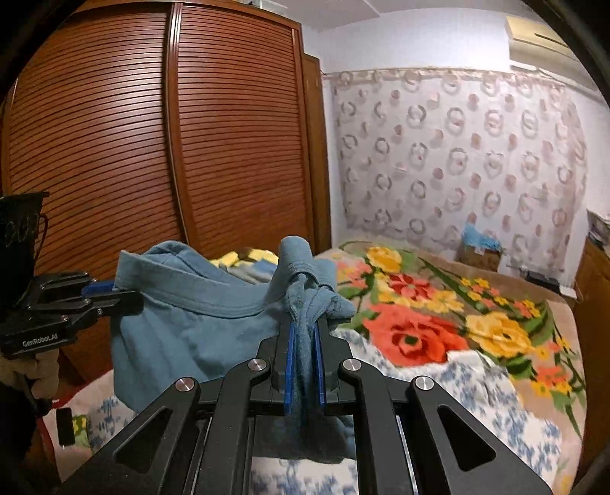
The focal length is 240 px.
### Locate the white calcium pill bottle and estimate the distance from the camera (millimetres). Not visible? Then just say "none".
none

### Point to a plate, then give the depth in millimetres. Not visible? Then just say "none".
none

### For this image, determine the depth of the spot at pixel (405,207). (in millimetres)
Roughly 1879 mm from the viewpoint.

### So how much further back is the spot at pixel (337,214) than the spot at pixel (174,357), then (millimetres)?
Close to 2240 mm.

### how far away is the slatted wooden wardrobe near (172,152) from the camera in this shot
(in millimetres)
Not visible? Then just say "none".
The slatted wooden wardrobe near (172,152) sits about 700 mm away.

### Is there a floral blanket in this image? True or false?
True

